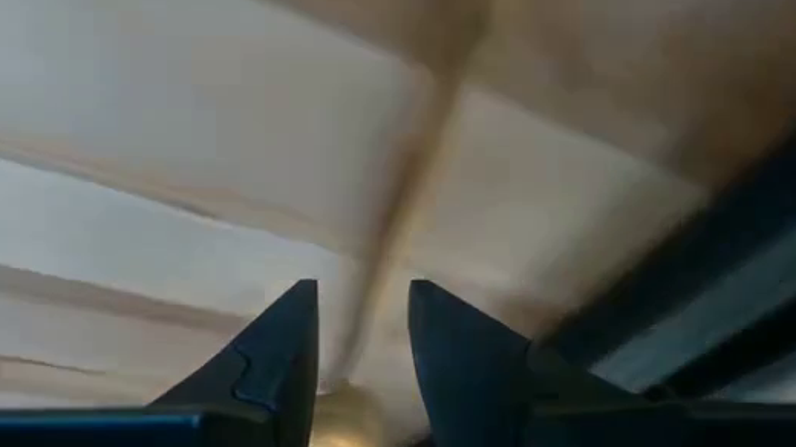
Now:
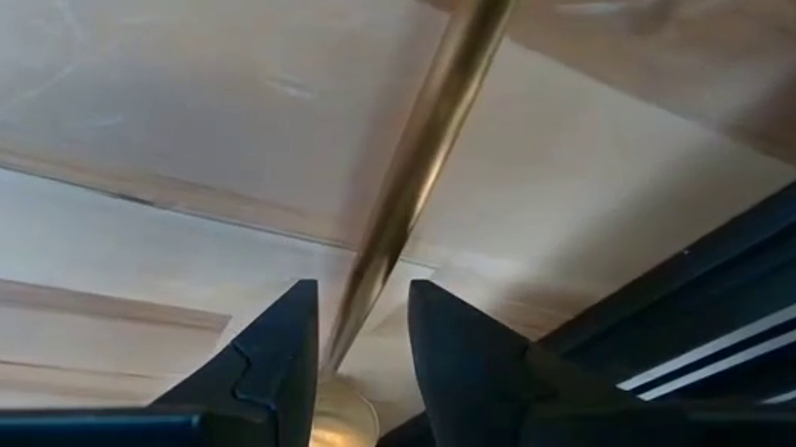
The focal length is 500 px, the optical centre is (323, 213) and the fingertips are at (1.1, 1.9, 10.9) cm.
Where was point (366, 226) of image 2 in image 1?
[370, 240]
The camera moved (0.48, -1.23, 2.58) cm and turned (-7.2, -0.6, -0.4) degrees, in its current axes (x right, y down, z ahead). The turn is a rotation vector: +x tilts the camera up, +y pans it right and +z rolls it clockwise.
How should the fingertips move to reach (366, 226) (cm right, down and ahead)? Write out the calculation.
In image 1: (370, 240)
Lens distortion: small
Without the rotation = (370, 240) rotated by (7.2, 0.6, 0.4) degrees = (375, 177)
Parallax in y = 177 − 226 = -49 px
Pixels from centre = 177 − 213 = -36 px
Depth = (focal length × move down − pixels from centre × move ahead) / parallax = (500 × (-1.23) − (-36) × 2.58) / (-49) = (-615 − (-92.88)) / (-49) = -522.12 / (-49) = 10.7 cm
Right of the camera = (x − centre x) × depth / focal length = (366 − 323) × 10.7 / 500 = 0.9 cm
Down from the camera = (y − centre y) × depth / focal length = (226 − 213) × 10.7 / 500 = 0.3 cm
From the fingertips = (right, down, depth) − fingertips = (0.9, 0.3, 10.7) − (1.1, 1.9, 10.9) = (-0.2, -1.6, -0.2) cm
Between the fingers? maybe
